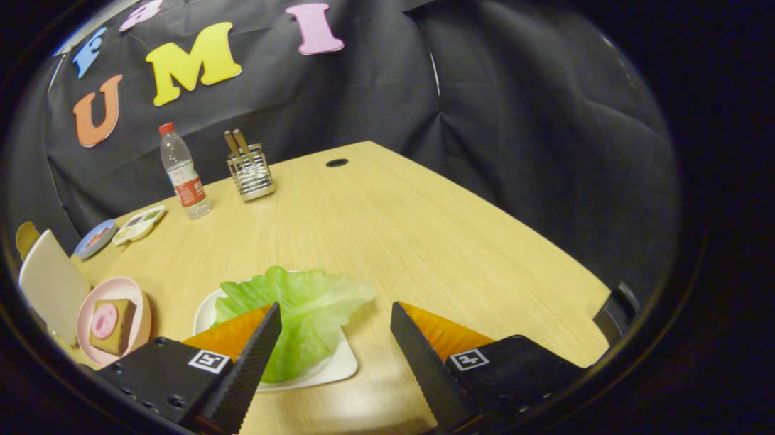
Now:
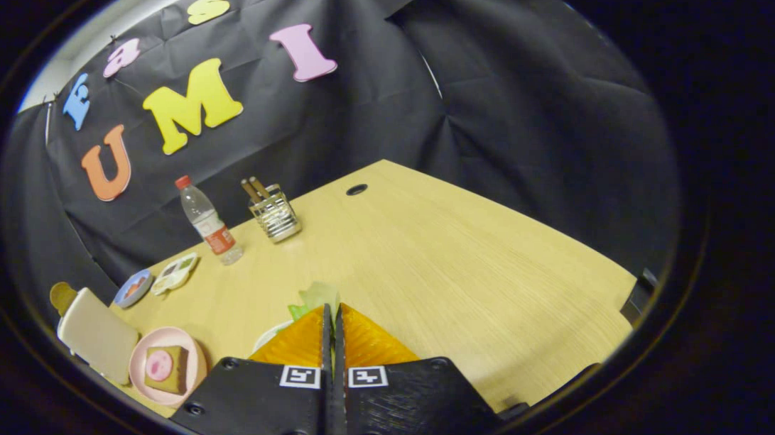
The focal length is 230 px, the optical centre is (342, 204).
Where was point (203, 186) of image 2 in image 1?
[185, 138]
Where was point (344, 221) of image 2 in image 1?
[319, 189]
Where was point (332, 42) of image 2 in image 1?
[345, 24]
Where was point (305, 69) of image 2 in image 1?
[311, 44]
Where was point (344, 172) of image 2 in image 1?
[328, 146]
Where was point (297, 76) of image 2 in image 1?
[302, 49]
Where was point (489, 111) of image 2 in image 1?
[484, 113]
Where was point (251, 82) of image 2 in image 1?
[256, 48]
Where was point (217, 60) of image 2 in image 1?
[228, 24]
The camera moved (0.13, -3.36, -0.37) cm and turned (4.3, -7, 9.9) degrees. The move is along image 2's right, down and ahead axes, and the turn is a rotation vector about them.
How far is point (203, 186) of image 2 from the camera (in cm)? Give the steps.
Match in image 1: (185, 138)
Lens distortion: too large to triangulate
Estimated depth ≈ 73.5 cm
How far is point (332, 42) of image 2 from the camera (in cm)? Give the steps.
Match in image 1: (345, 24)
Lens distortion: too large to triangulate
Estimated depth ≈ 65.7 cm
